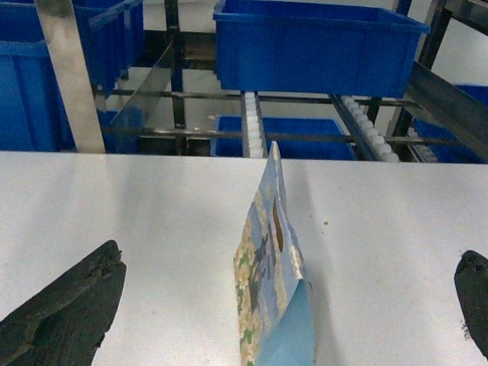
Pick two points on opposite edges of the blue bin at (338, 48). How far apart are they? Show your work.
Real size ≈ 44.4 cm
Endpoints: (216, 43), (414, 52)
Size in the image = √((414 − 216)² + (52 − 43)²) = 198 px
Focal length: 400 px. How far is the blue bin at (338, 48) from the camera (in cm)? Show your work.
Depth = focal length × real size / size in the image = 400 × 44.4 / 198 = 89.7 cm
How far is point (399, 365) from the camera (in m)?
0.34
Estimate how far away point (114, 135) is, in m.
0.59
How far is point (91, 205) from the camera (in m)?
0.46
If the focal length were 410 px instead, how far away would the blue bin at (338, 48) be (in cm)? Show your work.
Depth = focal length × real size / size in the image = 410 × 44.4 / 198 = 91.9 cm
